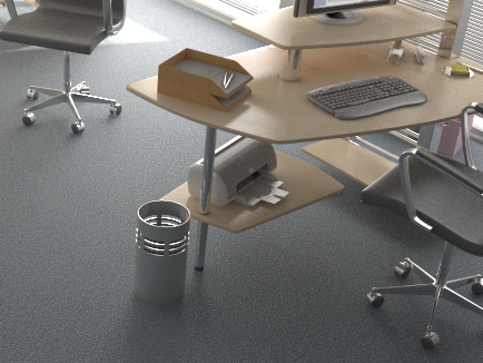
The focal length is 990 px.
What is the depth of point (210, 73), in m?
3.892
